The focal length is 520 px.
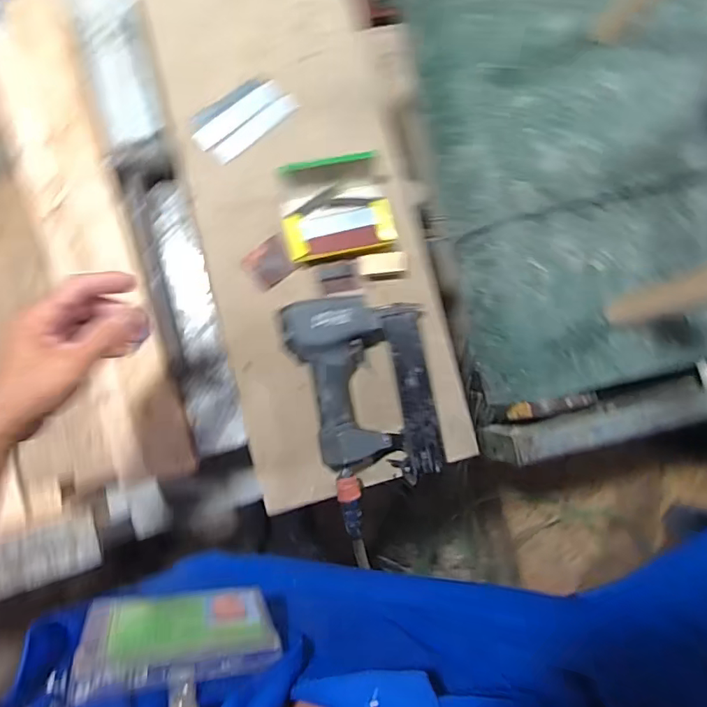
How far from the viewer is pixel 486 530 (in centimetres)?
143.8

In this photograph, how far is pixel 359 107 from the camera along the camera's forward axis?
66.1cm

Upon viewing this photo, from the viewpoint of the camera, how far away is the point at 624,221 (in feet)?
2.816

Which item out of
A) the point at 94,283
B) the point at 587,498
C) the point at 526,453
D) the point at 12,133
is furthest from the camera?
the point at 587,498

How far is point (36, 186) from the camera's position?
617 millimetres

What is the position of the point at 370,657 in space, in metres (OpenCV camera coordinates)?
(0.009, 0.165, 0.282)

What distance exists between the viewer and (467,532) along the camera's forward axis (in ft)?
4.733

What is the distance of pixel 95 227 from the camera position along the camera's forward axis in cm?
63.5

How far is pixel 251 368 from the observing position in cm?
64.9

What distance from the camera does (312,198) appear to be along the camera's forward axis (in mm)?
645

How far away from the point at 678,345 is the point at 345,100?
66.6 cm

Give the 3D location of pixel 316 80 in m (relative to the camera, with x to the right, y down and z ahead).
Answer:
(-0.048, -0.347, 0.659)

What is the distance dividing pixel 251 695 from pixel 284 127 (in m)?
0.615

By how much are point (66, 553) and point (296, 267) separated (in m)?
0.450

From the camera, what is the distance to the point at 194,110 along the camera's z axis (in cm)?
65.5

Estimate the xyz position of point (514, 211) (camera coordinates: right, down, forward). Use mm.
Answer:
(266, -235, 857)

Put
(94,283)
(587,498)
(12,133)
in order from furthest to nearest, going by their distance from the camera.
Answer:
(587,498) > (12,133) > (94,283)

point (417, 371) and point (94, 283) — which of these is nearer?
point (94, 283)

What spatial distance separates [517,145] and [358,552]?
0.670m

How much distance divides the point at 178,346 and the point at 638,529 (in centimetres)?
129.3

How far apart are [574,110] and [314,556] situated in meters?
0.811

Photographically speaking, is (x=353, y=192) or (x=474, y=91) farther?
(x=474, y=91)

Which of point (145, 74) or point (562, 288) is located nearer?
point (145, 74)
